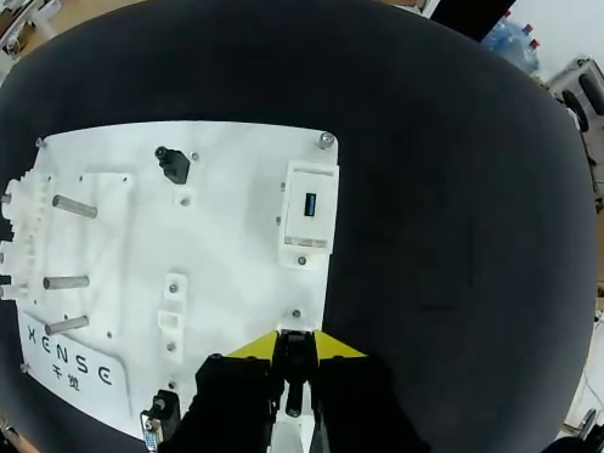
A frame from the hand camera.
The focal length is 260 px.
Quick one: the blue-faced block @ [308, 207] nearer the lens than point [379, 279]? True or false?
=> true
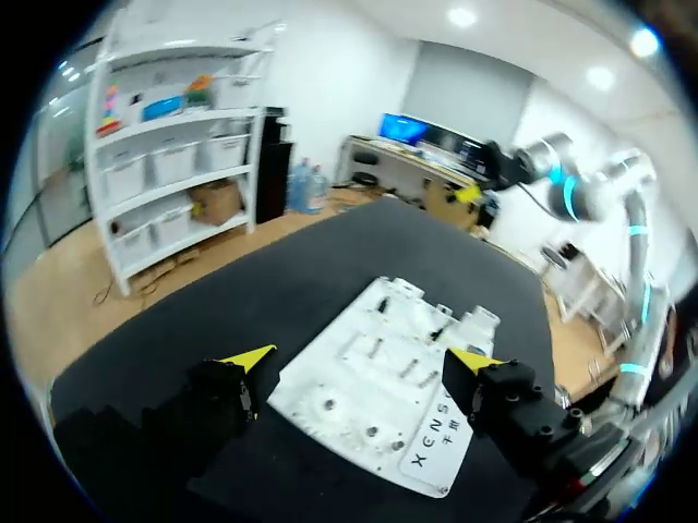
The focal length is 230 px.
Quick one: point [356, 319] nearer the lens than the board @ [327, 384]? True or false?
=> false
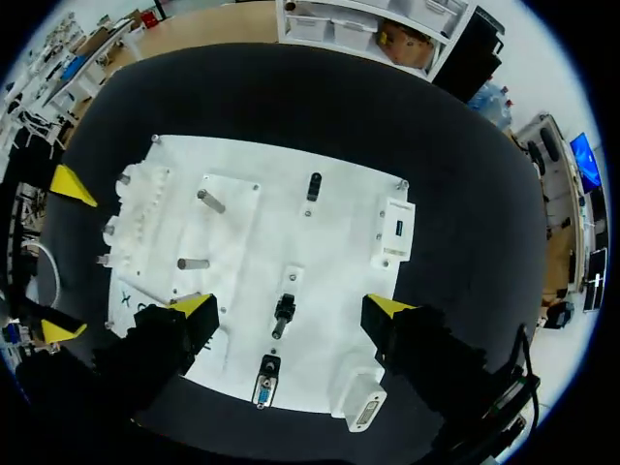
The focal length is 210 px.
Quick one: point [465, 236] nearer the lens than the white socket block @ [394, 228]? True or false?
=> false
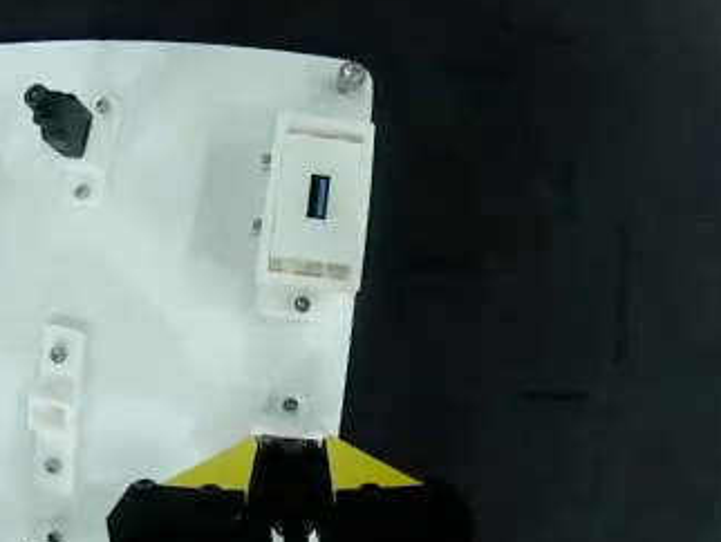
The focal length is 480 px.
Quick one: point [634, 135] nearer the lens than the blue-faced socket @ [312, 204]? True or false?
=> false
